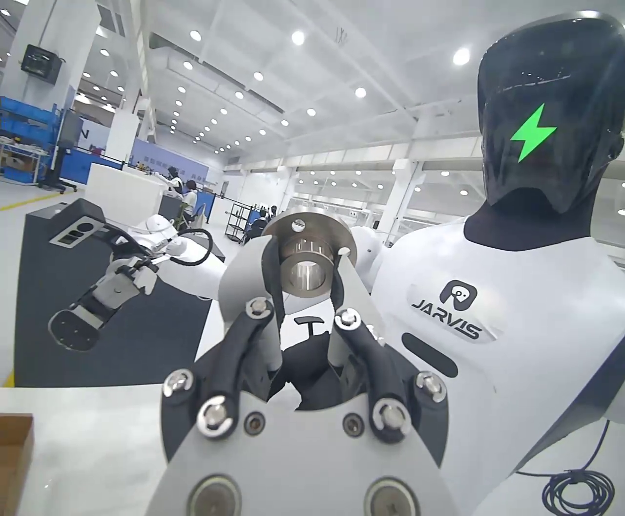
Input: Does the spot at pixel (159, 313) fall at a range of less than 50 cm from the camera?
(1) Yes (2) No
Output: 2
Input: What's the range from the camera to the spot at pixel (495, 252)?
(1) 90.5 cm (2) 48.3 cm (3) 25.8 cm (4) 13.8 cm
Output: 3
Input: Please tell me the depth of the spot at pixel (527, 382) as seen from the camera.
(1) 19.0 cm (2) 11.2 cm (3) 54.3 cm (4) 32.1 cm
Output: 1
